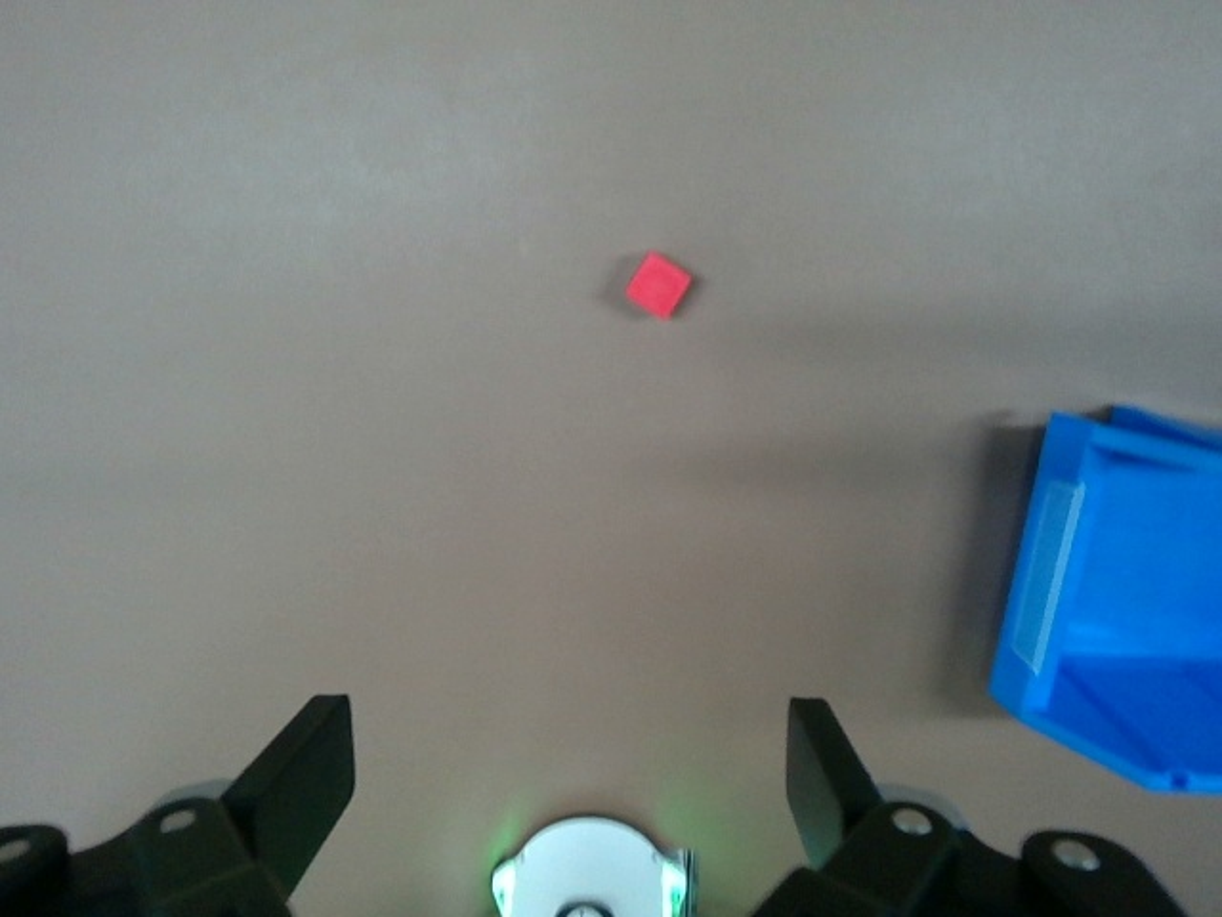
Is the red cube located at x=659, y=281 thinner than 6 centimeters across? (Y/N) Y
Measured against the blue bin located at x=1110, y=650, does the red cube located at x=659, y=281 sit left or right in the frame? left
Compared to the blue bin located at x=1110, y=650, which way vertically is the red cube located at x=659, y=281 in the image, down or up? up
